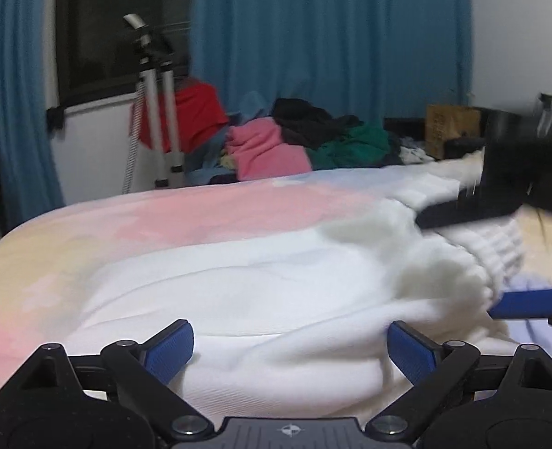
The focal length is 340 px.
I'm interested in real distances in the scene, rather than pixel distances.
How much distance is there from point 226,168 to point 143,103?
17.67 inches

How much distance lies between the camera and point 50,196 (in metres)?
1.507

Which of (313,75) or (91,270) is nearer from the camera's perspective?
(91,270)

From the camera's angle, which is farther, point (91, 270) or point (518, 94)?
point (518, 94)

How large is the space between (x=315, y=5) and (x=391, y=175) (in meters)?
1.353

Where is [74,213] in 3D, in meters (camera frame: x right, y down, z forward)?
(-0.327, -0.021, 0.487)

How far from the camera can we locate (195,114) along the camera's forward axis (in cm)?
128.1

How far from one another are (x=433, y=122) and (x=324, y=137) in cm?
66.5

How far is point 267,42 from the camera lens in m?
1.521

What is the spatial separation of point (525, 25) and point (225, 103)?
167.4cm

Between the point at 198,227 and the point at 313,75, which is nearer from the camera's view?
the point at 198,227

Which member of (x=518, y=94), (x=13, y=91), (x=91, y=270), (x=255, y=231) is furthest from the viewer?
(x=518, y=94)

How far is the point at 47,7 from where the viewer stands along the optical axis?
124.0 cm

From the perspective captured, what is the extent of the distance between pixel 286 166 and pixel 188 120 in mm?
431

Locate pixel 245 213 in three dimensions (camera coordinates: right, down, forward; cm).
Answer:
(-4.4, -1.5, 48.4)

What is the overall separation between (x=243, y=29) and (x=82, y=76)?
0.886m

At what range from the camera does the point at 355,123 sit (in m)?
1.463

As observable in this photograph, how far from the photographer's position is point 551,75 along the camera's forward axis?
1.182m

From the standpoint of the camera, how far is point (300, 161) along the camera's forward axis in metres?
1.305

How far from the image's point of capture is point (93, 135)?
1525 mm

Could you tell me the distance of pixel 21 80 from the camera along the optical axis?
1212mm

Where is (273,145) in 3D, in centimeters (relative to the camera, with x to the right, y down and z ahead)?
(-1.0, -33.3, 141.8)

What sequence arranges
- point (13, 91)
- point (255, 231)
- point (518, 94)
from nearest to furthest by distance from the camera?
point (255, 231), point (13, 91), point (518, 94)
